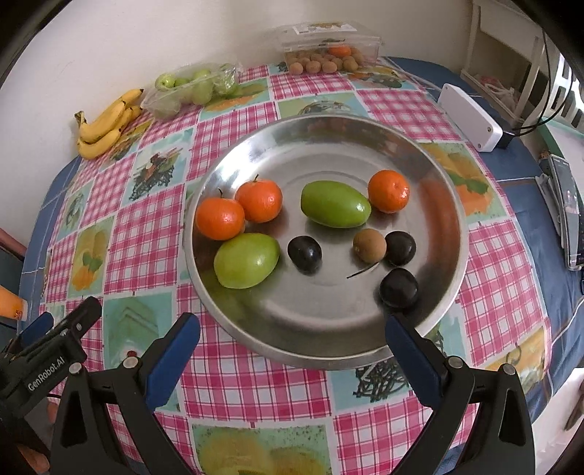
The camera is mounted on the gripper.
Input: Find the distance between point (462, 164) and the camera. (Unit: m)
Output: Approximately 0.198 meters
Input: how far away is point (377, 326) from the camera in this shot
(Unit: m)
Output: Approximately 0.149 meters
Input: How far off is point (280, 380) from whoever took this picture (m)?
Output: Approximately 0.148 meters
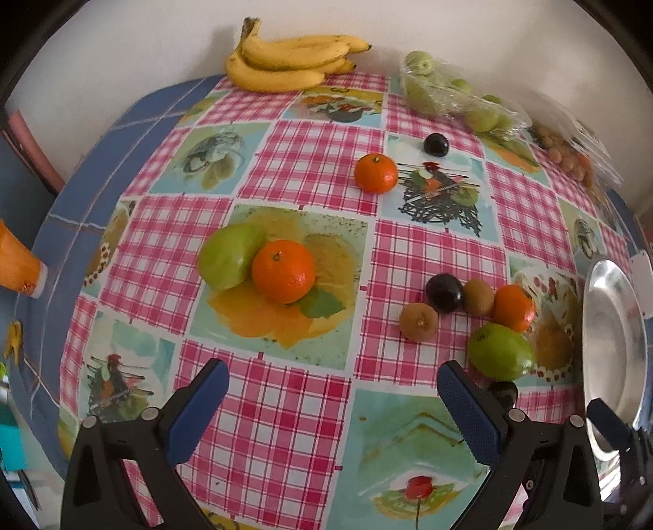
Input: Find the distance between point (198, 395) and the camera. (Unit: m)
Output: Approximately 0.076 meters
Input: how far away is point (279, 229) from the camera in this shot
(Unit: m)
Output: Approximately 0.191 meters
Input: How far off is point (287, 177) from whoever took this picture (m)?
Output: Approximately 0.213 meters
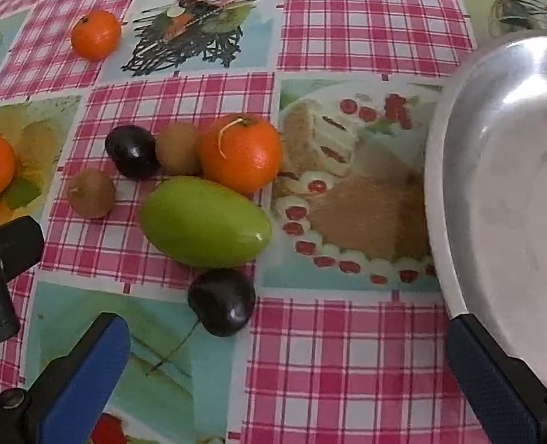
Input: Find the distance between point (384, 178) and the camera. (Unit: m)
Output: Approximately 0.179 meters
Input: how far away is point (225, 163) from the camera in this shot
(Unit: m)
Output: Approximately 0.157 meters
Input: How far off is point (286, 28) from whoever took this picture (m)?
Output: Approximately 0.222 meters
